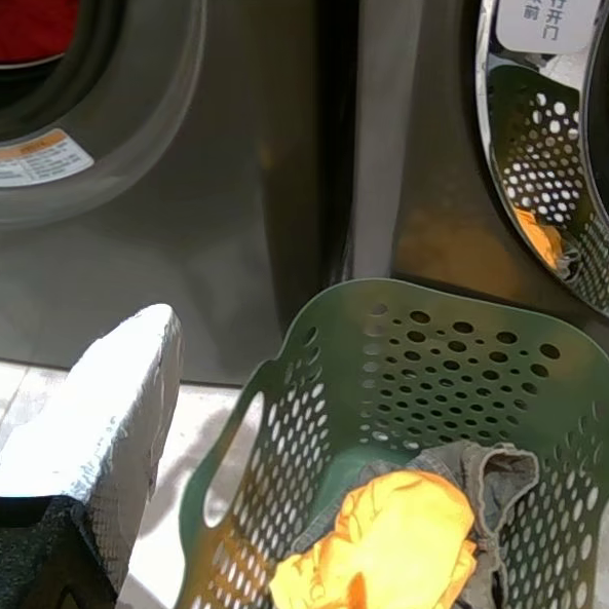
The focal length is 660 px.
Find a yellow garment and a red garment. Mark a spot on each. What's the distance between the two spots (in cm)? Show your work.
Yellow garment: at (366, 592), depth ≈ 63.3 cm
Red garment: at (18, 4), depth ≈ 74.4 cm
Difference in the image plane ≈ 74.0 cm
Depth difference = 74.4 − 63.3 = 11.1 cm
Total distance = √(difference in the image plane² + depth difference²) = √(74.0² + 11.1²) = 74.8 cm
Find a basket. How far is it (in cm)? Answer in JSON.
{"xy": [411, 369], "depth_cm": 71.8}
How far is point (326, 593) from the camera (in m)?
0.641
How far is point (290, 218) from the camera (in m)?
0.613
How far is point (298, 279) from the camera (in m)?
0.696
